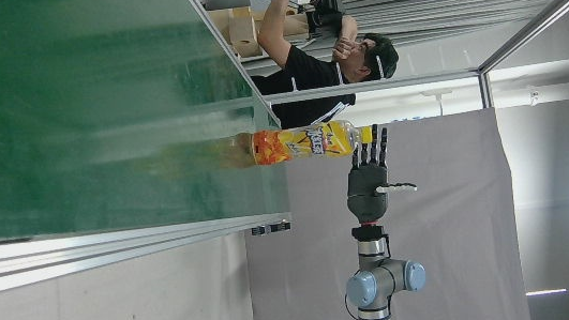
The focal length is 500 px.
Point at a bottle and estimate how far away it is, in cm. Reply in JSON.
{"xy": [273, 145], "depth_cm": 94.4}
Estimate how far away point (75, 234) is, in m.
0.248
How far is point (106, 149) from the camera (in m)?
0.296
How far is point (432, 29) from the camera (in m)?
3.035
